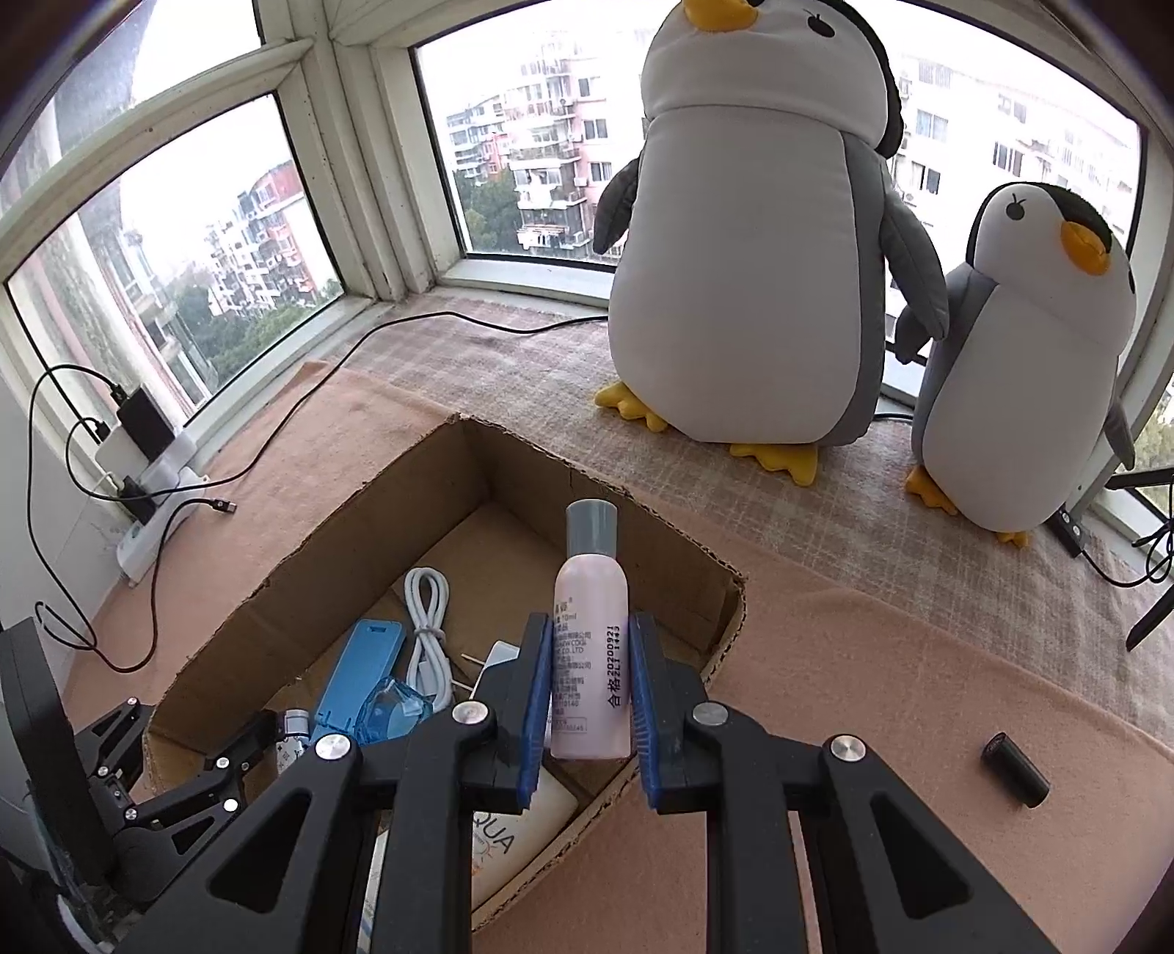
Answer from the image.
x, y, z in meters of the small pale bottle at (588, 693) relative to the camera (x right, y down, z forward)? [0.000, 0.042, 0.097]
